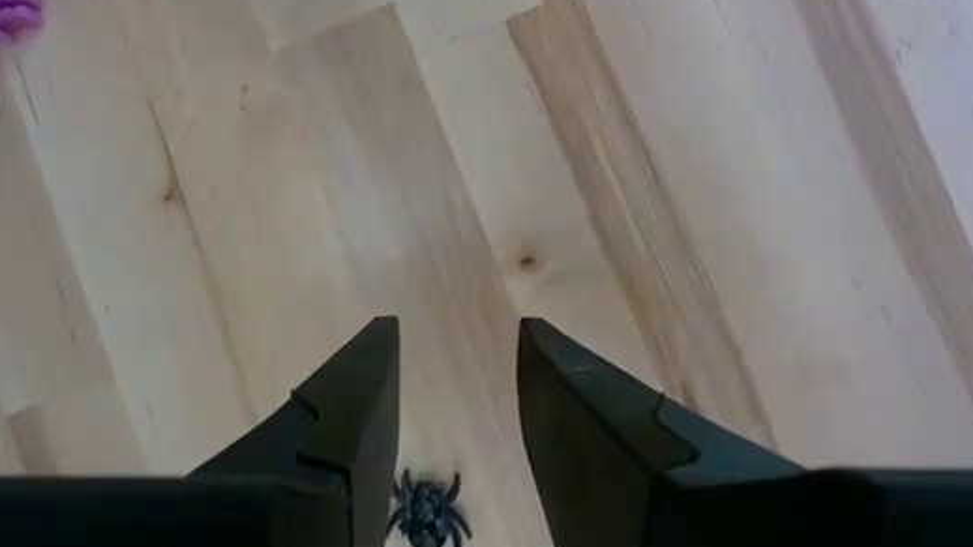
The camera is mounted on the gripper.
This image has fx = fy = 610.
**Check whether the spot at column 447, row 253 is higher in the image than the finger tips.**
yep

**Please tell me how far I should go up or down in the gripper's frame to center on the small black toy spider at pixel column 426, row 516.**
9.0 centimeters down

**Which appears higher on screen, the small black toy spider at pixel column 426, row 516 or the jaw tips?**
the jaw tips

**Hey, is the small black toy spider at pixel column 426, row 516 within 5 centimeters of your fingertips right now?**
nope

